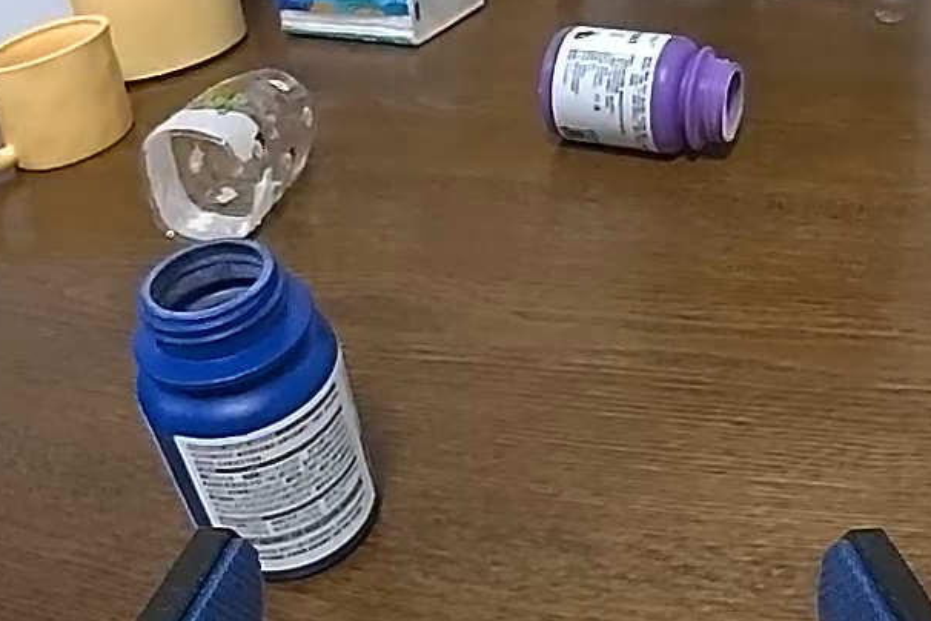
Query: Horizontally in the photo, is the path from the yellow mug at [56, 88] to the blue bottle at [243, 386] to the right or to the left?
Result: right
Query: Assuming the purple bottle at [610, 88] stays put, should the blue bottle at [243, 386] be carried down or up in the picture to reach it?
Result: up
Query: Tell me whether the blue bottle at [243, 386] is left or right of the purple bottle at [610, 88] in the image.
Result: left
